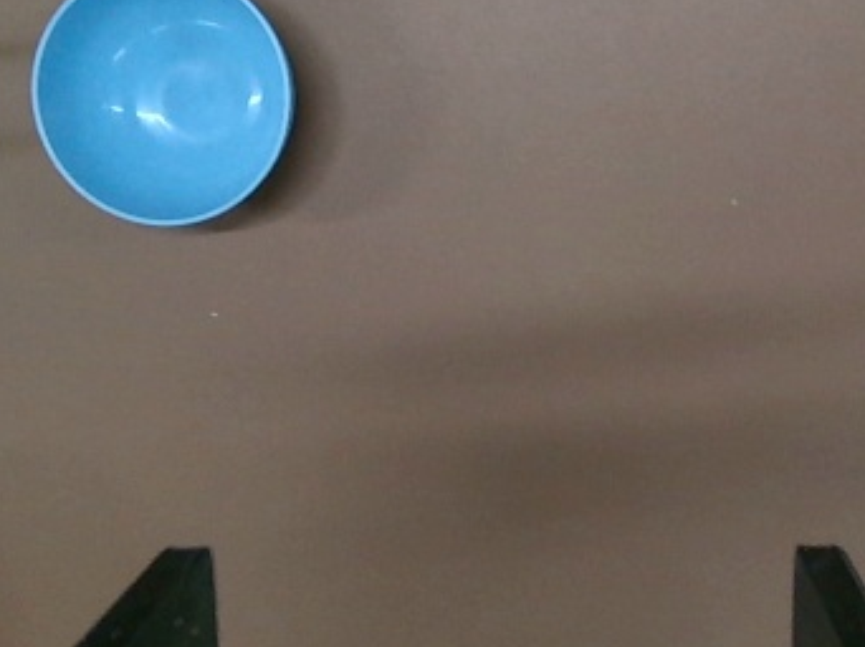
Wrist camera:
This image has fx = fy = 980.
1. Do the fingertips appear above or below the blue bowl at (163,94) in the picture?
below
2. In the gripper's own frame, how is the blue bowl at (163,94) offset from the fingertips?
21.5 centimeters left, 8.6 centimeters up, 38.4 centimeters forward
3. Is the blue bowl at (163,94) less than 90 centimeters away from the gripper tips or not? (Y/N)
Y
